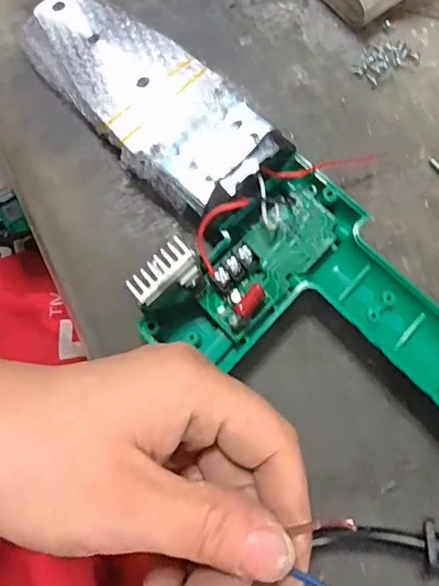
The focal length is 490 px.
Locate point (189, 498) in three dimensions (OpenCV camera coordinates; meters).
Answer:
(-0.009, 0.058, 0.176)

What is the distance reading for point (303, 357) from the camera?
0.268 metres

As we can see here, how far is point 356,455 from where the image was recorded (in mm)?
265

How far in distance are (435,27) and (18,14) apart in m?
0.273

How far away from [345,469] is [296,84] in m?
0.208

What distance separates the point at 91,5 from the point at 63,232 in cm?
14.1

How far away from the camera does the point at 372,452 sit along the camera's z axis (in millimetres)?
264

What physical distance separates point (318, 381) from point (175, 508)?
0.383 feet

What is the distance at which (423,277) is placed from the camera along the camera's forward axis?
0.895 feet

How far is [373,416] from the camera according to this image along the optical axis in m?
0.266

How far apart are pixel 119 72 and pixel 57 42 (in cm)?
4.7

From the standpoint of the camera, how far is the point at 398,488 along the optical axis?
260 mm

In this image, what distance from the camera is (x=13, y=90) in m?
0.284

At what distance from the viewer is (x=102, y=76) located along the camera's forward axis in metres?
0.261

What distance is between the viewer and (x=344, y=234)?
25.6 cm

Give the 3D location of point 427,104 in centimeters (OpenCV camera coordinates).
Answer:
(12.7, -11.5, 27.9)

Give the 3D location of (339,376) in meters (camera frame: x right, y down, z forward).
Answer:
(0.060, 0.036, 0.268)

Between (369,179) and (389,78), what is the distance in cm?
7.0
